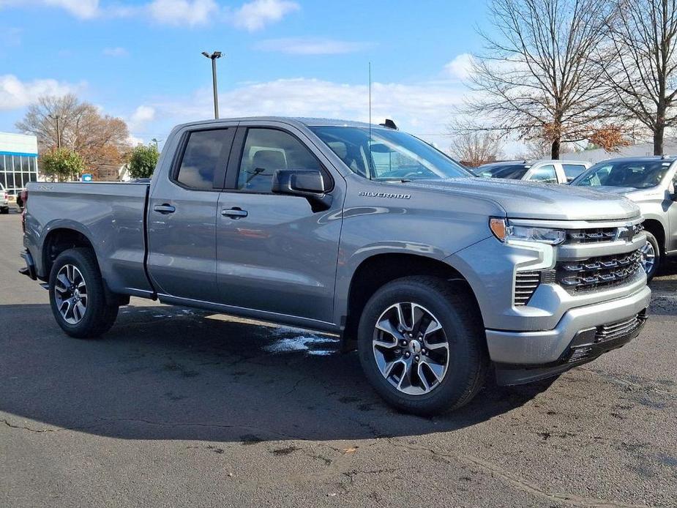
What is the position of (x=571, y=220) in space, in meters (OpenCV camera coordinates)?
(1.36, -0.19, 4.06)

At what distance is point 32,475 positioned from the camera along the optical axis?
3.67 meters

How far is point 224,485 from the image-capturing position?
352 cm

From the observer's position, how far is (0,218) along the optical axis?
32.0m

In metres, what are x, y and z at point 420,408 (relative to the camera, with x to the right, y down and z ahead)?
(0.51, 0.97, 4.37)

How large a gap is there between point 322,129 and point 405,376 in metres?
1.99

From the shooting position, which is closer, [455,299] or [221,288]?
[455,299]

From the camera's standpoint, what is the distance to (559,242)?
13.2 ft

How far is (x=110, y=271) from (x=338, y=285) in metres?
2.61

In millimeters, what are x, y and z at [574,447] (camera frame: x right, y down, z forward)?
(1331, 1090, 3926)

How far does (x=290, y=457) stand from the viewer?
3.84m

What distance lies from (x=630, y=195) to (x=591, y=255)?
5.34m

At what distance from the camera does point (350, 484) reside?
3.50 meters

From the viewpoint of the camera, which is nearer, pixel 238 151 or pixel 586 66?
pixel 238 151

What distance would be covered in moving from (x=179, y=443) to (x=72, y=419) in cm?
90

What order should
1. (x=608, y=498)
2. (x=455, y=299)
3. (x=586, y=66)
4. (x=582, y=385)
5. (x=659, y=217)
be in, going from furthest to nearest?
(x=586, y=66), (x=659, y=217), (x=582, y=385), (x=455, y=299), (x=608, y=498)

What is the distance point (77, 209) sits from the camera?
21.7 feet

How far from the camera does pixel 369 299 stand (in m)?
4.81

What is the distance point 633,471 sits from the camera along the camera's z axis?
3586mm

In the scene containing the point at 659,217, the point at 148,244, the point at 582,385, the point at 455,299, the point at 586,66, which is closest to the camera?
the point at 455,299

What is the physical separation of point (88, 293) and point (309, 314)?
102 inches

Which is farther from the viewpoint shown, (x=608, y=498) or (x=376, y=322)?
(x=376, y=322)

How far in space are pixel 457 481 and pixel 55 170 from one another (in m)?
63.5
